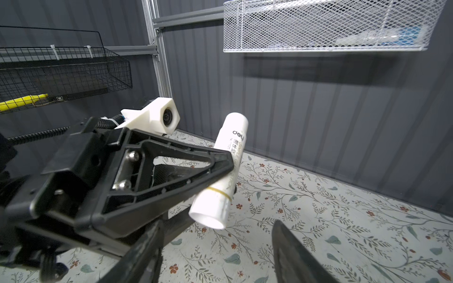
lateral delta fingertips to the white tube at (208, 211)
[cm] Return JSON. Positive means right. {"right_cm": -0.5}
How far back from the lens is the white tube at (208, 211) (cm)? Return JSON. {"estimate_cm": 9.5}
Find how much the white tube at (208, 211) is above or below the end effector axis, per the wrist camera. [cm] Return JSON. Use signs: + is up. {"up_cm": 0.8}
